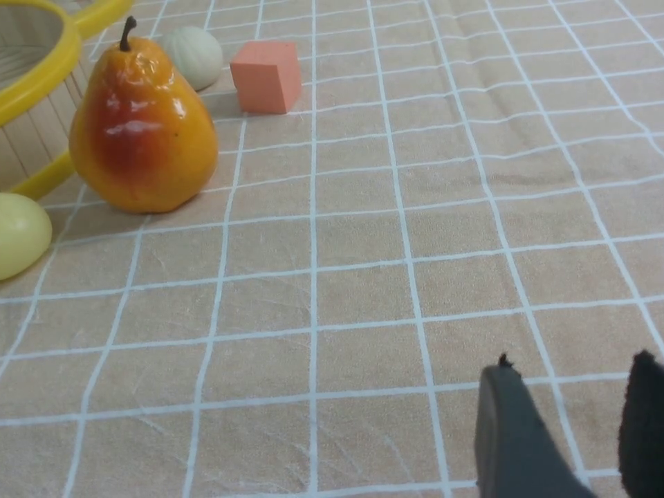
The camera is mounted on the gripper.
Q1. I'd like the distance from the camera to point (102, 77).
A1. Approximately 12.6 inches

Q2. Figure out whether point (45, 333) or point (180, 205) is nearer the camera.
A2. Point (45, 333)

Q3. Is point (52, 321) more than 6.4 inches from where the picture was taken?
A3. Yes

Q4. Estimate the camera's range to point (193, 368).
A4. Approximately 10.9 inches

